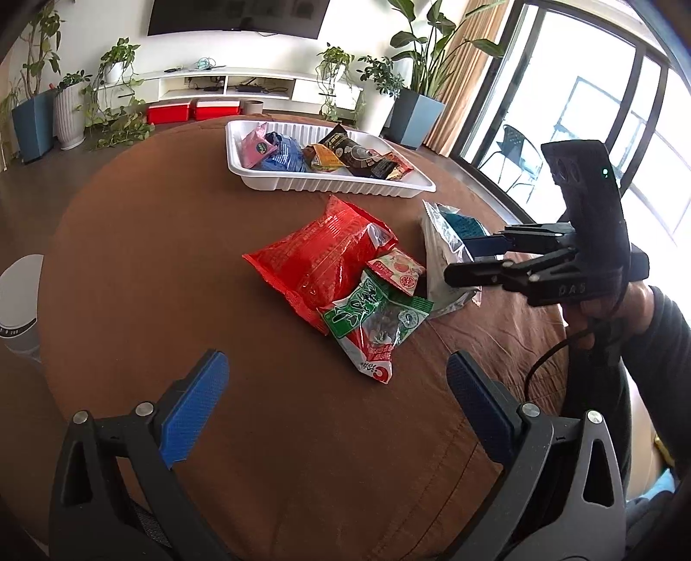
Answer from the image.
Question: Camera-to-point (280,60) range? No need to be exact.
Answer: 157 centimeters.

Question: I need the actual distance from point (280,60) to point (157,131), not the on-screen one. No need to be exact.
Answer: 109 centimeters.

Question: What distance is point (306,75) from the camera at? No need to be exact.
Answer: 160 centimeters.

Question: Point (483,123) nearer to the lens than point (337,228)?
Answer: No.

Question: Could you check which is nearer to the camera, point (157,131) or point (499,177)?
Answer: Point (157,131).

